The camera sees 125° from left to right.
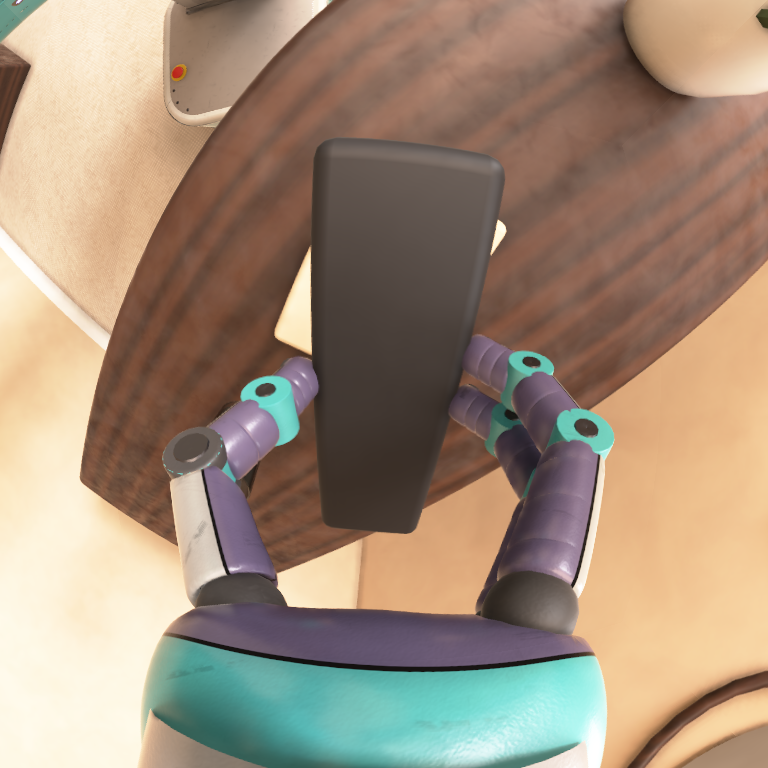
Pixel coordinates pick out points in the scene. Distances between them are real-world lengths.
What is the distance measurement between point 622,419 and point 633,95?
1.10 meters

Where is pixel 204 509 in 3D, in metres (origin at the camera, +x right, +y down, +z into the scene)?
(-0.037, 0.026, 0.063)

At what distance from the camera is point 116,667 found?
0.58 metres

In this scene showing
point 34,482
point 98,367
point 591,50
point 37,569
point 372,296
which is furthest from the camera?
point 98,367

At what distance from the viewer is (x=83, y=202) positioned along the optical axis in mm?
889

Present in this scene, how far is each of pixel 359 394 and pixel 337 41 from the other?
0.939 feet

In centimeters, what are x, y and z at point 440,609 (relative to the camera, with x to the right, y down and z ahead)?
(20.7, 82.6, 109.8)

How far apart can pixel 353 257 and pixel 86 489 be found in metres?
1.32

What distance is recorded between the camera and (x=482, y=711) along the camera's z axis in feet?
0.08

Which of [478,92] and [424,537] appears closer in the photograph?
[478,92]

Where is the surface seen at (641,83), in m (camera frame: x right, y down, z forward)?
(0.233, -0.271, 0.172)

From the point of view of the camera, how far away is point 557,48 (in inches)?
6.73

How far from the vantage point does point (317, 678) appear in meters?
0.03

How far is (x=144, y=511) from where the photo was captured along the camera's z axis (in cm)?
60.3

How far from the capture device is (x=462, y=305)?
95mm

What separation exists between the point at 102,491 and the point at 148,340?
1.656 ft

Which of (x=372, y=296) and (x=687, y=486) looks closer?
(x=372, y=296)

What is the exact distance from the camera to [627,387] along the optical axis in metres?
1.07

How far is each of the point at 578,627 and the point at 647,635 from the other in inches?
8.22

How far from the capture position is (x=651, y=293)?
0.29 meters

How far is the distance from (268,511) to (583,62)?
2.328 feet

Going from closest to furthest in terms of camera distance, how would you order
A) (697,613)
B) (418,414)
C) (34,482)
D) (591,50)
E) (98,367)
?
(418,414), (591,50), (697,613), (34,482), (98,367)
